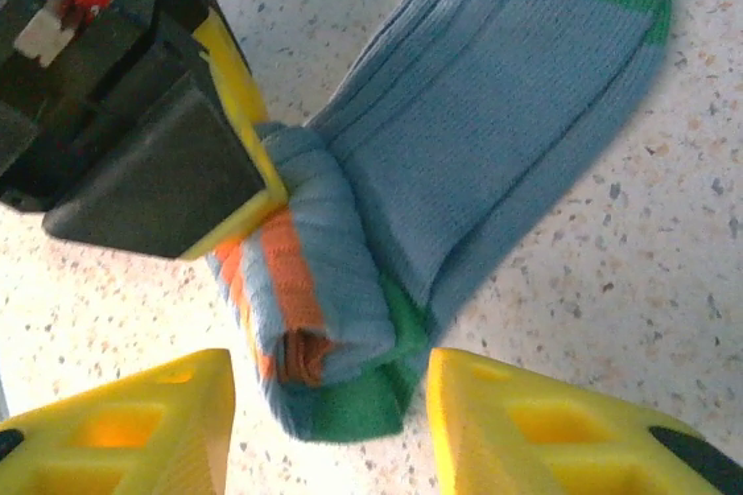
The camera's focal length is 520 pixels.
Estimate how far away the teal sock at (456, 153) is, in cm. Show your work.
Actual size ≈ 8.5 cm
Edge pixels: (348, 74), (541, 216)
Apparent size = √((541 − 348)² + (216 − 74)²) = 240 px
Depth = focal length × actual size ÷ apparent size = 520 × 8.5 ÷ 240 = 18.4 cm
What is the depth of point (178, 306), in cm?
20.9
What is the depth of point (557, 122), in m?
0.165
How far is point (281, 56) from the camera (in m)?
0.216
